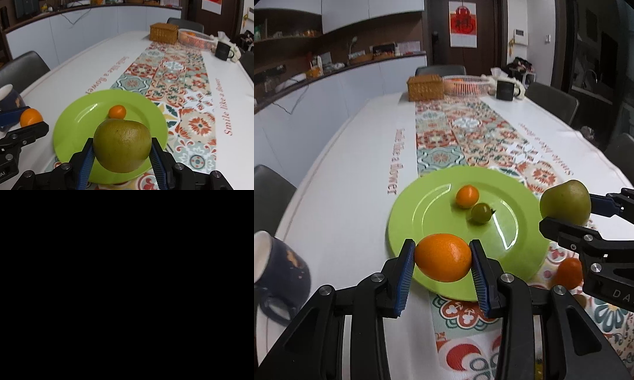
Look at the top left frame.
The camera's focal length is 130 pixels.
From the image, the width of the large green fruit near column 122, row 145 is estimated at 4.5 centimeters.
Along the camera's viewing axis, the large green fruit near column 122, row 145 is 8.8 centimeters out.
